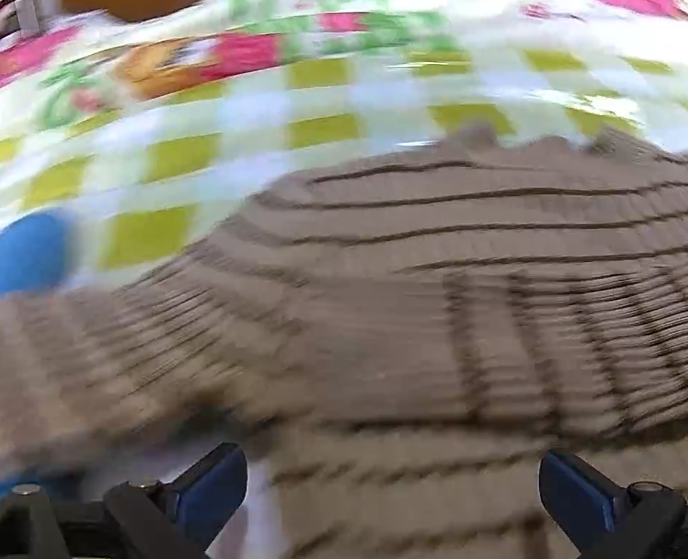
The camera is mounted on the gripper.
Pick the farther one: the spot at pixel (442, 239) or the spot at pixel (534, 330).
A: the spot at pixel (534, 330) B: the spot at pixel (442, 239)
B
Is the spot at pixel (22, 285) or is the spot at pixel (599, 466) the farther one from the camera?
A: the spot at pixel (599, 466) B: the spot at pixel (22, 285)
B
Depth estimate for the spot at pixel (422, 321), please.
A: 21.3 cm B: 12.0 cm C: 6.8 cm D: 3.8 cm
A
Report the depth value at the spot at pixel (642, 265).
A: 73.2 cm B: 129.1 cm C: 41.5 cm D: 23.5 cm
D
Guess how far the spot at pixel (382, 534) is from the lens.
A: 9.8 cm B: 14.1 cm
B
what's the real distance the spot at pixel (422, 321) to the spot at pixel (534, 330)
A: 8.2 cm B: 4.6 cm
B
